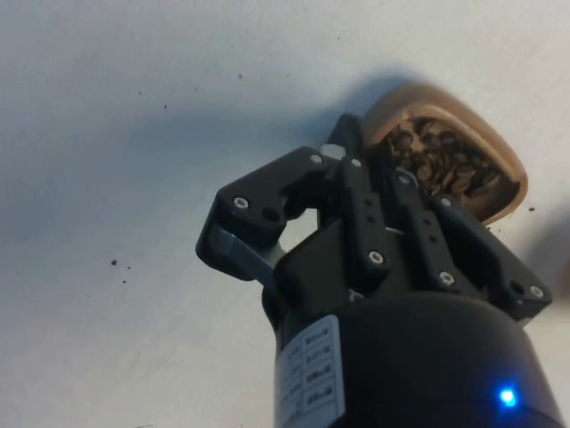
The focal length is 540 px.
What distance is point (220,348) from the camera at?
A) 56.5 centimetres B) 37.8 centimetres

B

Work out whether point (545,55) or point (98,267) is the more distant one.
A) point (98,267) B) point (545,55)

A

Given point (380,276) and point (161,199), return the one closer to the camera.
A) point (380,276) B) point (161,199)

A

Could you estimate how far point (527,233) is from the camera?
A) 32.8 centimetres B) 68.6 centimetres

A

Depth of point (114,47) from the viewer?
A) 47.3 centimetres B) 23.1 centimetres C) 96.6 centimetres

B

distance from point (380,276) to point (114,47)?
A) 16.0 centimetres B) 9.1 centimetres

A

